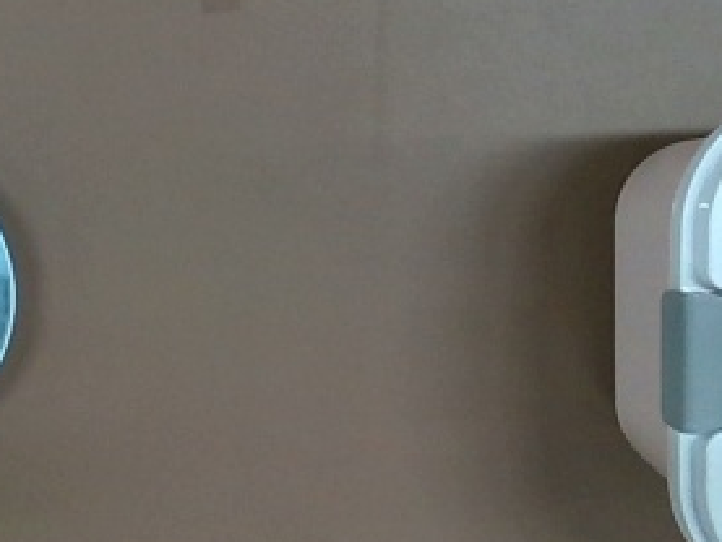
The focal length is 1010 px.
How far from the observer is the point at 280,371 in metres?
0.611

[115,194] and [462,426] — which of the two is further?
[462,426]

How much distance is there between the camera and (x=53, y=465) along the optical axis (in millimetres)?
594

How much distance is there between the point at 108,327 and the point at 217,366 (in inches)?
2.75

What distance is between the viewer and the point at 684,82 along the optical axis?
63.0cm

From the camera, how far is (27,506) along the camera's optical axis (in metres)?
0.595

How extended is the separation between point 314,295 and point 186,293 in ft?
0.250

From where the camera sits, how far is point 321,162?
0.600 meters

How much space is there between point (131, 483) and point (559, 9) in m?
0.378

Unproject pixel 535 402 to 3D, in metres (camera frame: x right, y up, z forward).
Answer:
(0.102, -0.079, 0.641)

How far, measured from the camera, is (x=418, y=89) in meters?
0.604

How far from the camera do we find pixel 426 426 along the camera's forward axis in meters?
0.631

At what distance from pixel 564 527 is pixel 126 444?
27.4cm

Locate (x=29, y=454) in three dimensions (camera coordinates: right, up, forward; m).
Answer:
(-0.201, -0.112, 0.591)

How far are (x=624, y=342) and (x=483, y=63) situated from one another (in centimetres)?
17.9

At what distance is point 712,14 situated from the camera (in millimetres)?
628

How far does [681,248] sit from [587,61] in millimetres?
172

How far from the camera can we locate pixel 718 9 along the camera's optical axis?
628 mm

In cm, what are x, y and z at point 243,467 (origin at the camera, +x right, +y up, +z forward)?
(-7.3, -12.0, 61.5)
